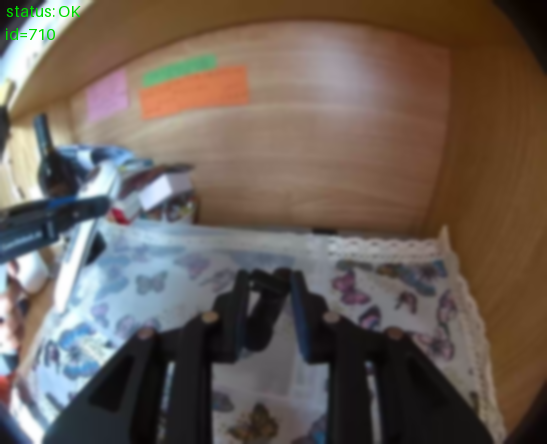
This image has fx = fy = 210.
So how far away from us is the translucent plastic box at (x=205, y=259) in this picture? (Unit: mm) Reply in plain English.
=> Looks like 293 millimetres.
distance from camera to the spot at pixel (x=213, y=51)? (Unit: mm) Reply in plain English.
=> About 224 millimetres.
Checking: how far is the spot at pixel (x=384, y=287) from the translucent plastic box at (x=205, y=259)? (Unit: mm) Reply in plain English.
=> That's roughly 248 millimetres.
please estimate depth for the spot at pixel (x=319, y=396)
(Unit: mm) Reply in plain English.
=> About 139 millimetres.
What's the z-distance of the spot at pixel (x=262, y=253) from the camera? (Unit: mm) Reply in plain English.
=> I'd say 297 millimetres.
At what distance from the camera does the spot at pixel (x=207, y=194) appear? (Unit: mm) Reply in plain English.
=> I'd say 373 millimetres.
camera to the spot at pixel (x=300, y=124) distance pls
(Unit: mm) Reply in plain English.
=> Somewhere near 279 millimetres.
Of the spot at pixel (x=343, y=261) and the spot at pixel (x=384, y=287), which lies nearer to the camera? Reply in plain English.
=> The spot at pixel (x=384, y=287) is in front.
